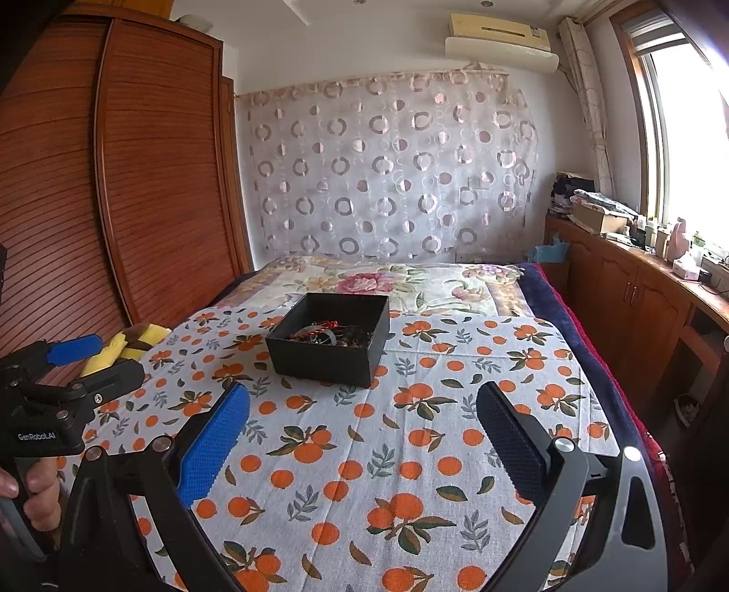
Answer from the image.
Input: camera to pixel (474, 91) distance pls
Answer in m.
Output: 1.48
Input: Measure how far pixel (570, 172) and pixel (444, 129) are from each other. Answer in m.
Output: 1.08
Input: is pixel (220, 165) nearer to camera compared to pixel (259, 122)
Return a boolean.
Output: true
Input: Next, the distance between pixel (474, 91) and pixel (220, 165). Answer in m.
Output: 1.80
